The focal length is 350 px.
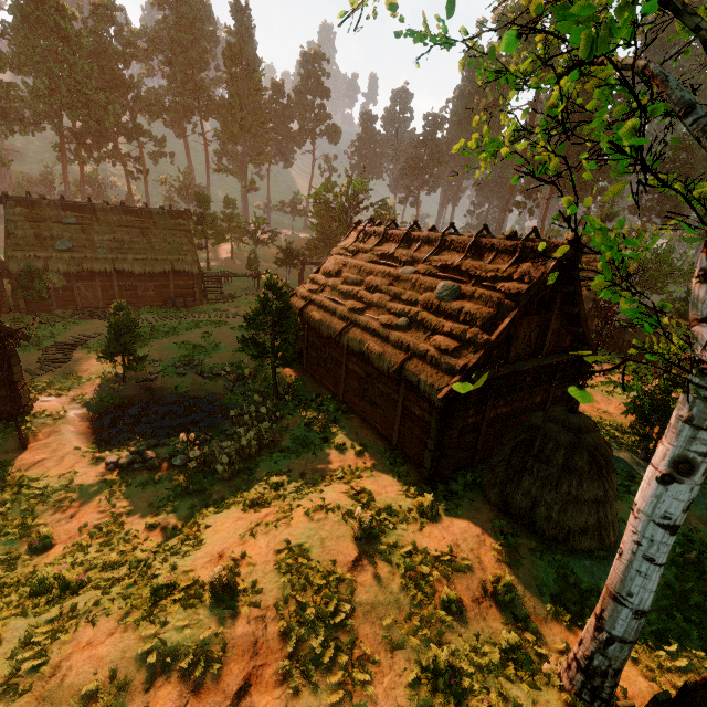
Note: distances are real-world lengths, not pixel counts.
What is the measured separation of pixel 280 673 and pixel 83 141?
6320cm

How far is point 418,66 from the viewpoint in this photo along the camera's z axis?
5.86 metres

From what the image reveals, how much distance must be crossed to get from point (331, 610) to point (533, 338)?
1074 cm

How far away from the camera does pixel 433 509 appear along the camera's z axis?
982 cm

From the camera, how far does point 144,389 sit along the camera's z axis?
18766 millimetres

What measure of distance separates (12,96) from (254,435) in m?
53.1

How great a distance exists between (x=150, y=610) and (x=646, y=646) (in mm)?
9574

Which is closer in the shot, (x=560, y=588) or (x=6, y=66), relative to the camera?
(x=560, y=588)

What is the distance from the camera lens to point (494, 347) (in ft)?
35.1

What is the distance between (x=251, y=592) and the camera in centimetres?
692

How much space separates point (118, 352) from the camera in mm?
17797

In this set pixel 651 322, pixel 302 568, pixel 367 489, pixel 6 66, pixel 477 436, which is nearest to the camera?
pixel 651 322

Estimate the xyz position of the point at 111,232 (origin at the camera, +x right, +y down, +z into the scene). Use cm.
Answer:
(-1944, -970, 2834)

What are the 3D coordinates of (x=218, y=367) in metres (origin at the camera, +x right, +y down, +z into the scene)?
(-8.04, 0.82, 21.00)

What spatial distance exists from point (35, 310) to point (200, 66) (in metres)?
50.2

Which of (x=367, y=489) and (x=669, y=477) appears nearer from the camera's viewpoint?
(x=669, y=477)

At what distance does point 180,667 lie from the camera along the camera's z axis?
19.0 ft

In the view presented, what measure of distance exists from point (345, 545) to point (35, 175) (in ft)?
297

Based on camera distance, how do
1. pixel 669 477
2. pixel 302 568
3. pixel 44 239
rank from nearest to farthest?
pixel 669 477
pixel 302 568
pixel 44 239

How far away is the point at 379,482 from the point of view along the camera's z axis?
11.4 meters

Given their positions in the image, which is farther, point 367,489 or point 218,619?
point 367,489

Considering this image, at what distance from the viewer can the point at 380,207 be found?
44.3 meters

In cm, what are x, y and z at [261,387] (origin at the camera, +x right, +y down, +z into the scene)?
(-456, 166, 1747)
